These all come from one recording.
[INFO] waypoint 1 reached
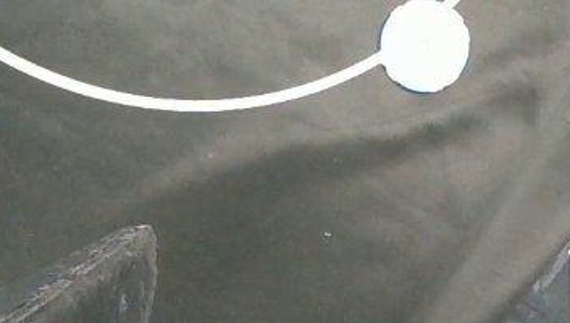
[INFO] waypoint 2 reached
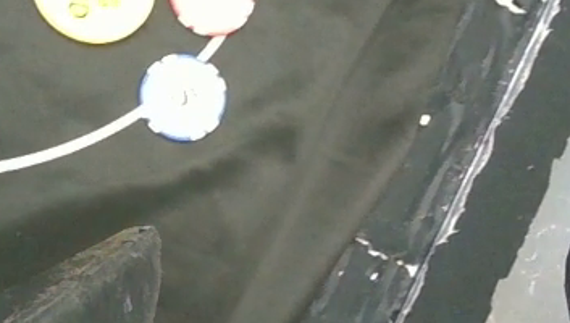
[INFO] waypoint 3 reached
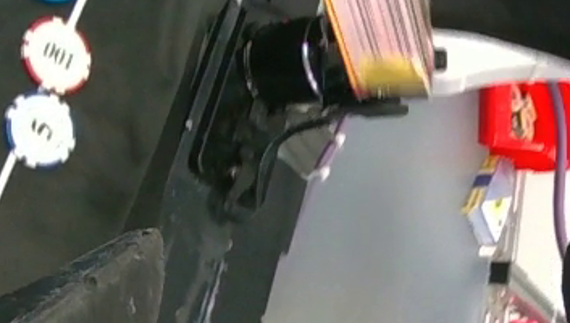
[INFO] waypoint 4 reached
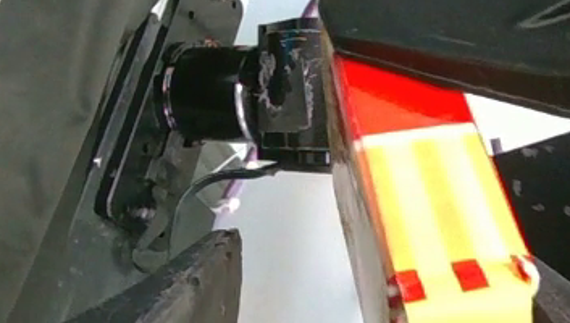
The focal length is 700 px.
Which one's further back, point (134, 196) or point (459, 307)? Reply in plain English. Looks like point (134, 196).
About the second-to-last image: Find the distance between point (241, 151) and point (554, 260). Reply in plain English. Roughly 25.6 inches in a straight line.
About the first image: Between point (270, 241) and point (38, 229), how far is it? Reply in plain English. Around 3.7 inches, point to point.
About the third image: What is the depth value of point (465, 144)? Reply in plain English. Point (465, 144) sits about 31.5 inches away.
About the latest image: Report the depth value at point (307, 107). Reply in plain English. Estimated at 15.1 inches.
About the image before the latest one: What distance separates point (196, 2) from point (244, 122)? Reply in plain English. That's roughly 3.4 inches.
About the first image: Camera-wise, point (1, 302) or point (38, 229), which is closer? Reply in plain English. Point (1, 302), by the look of it.
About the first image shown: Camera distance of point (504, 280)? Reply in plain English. Point (504, 280) sits about 12.4 inches away.
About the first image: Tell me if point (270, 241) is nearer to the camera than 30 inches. yes
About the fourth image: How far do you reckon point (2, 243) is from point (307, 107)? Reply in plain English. 6.5 inches or so.
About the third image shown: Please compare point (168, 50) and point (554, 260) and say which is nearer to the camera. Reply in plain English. The nearer one is point (168, 50).
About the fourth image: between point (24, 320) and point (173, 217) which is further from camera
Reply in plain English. point (173, 217)
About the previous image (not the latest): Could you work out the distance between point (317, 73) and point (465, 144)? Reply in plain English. ~15.4 inches
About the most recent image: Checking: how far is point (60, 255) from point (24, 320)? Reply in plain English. ~1.5 inches
